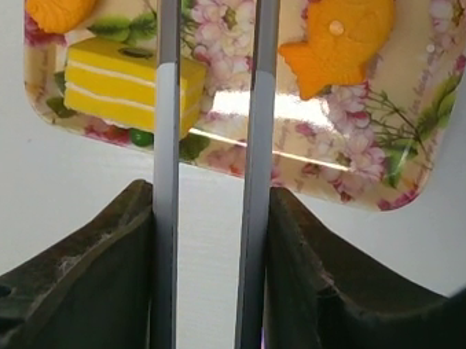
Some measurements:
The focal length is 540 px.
* **the yellow cake at (134, 84) forward separation from the fingertips along the gripper's axis:** 10 centimeters.
* **the yellow cake at (134, 84) horizontal side vs hand:** Left.
